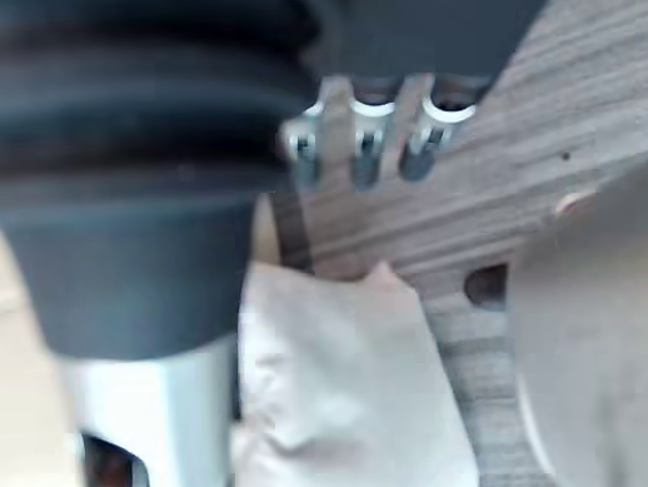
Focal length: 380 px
Is the point at (229, 8) farther from the camera than the point at (445, 243)? (yes/no)
=> No.
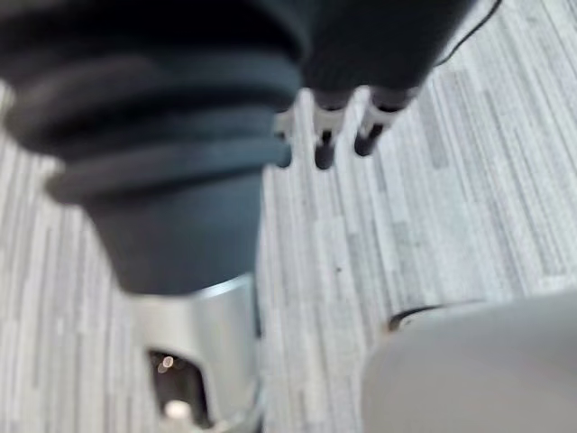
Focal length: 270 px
Is the point at (424, 157) farther from the camera than the point at (17, 338)? (yes/no)
=> No.
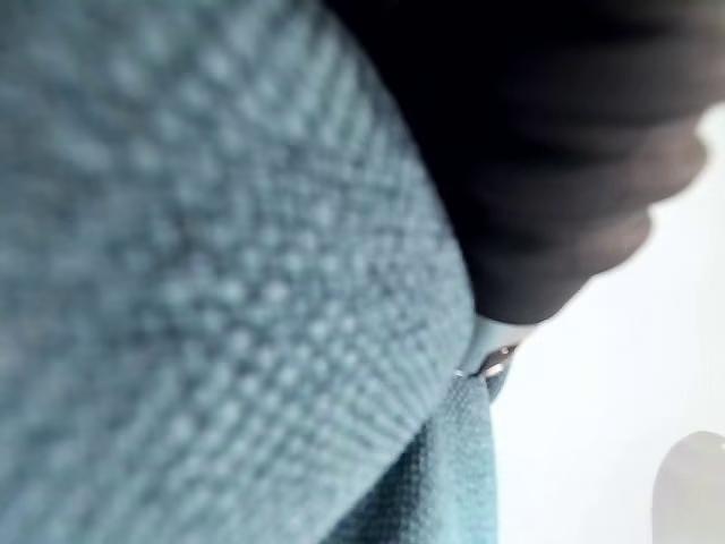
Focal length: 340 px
Is the point at (108, 285) farther from the camera than the point at (532, 323)? (yes/no)
=> No.
